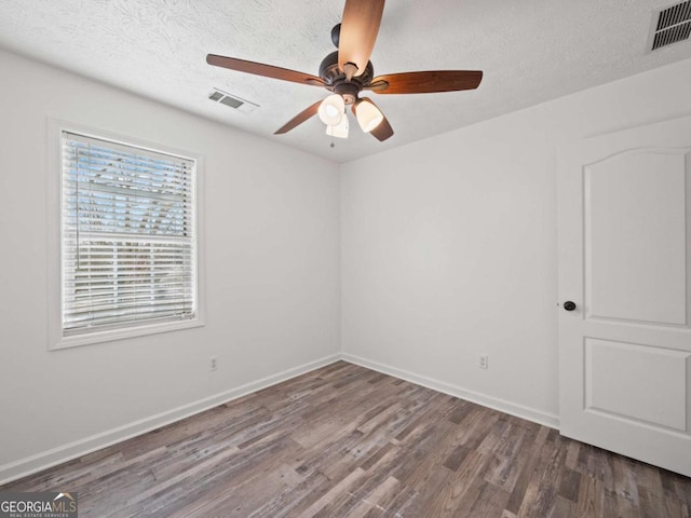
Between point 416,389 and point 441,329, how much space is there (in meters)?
0.67

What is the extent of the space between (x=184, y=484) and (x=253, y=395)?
1.17 meters

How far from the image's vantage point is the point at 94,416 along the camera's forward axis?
2.18 meters

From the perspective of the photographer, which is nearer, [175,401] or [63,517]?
[63,517]

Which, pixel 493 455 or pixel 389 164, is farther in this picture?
pixel 389 164

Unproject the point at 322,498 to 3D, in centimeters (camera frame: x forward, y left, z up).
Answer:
(176, 13, -137)

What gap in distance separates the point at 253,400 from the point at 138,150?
94.2 inches

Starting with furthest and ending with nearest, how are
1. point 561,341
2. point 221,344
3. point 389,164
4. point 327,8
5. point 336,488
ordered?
point 389,164 → point 221,344 → point 561,341 → point 336,488 → point 327,8

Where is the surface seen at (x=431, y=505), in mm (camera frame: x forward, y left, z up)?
(1718, -479, -1378)

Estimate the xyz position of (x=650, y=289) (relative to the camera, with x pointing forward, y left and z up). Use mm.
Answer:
(2016, -1999, -202)

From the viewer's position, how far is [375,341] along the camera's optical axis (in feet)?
12.3

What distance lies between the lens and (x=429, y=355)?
3.24m

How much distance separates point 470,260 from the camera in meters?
2.94

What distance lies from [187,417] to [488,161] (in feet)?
11.5

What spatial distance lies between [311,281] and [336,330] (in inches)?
31.5

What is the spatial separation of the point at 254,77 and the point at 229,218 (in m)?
1.31

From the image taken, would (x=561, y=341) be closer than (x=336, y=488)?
No

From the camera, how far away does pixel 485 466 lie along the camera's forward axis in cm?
202

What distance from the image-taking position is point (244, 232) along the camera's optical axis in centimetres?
309

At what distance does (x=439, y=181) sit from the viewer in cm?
315

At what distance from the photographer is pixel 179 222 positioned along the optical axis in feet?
8.80

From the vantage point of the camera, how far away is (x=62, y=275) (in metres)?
2.09

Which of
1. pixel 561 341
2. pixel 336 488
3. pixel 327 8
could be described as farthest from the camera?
pixel 561 341
